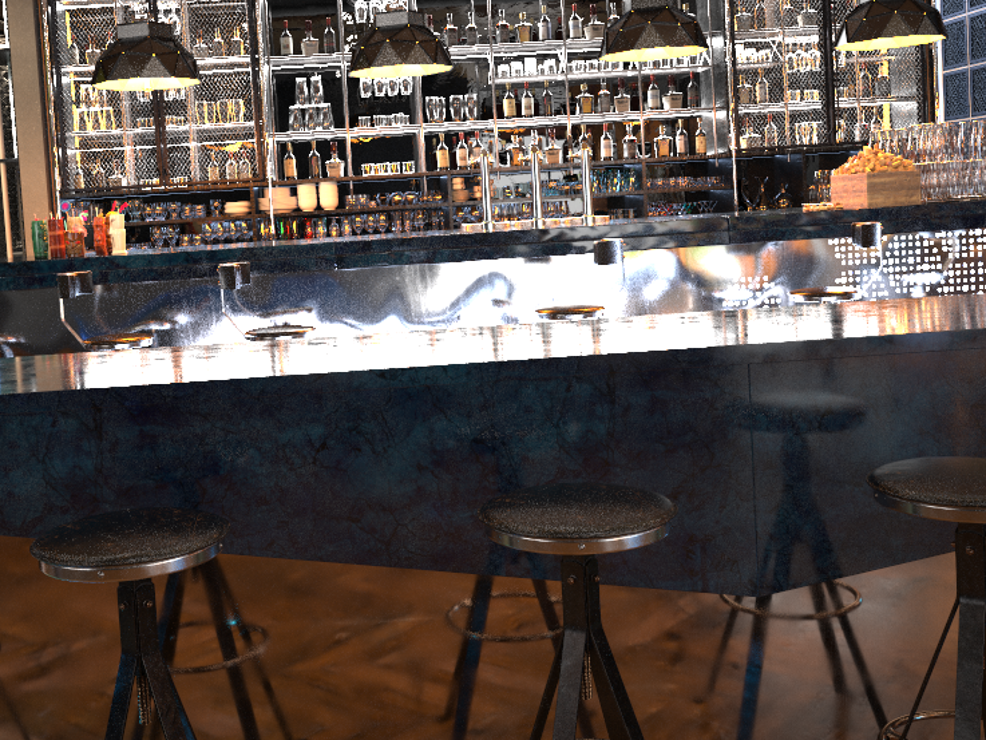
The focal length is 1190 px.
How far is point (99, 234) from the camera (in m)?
6.37
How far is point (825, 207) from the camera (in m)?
6.26
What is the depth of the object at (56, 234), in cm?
629.7
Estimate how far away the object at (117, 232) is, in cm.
617.7
